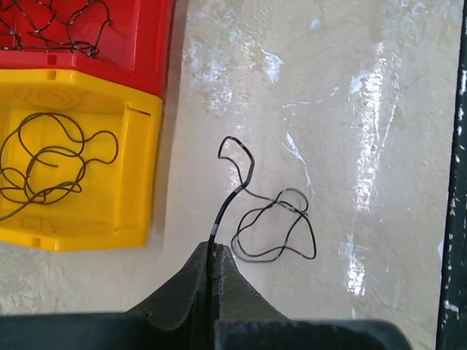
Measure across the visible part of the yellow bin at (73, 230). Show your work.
Physical span ≈ 12.0 cm
Edges: (59, 250), (64, 70)
Span in the image = √((64 − 59)² + (250 − 70)²) = 180 px
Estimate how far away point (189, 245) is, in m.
0.274
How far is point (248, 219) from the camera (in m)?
0.265
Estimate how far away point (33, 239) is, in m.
0.211
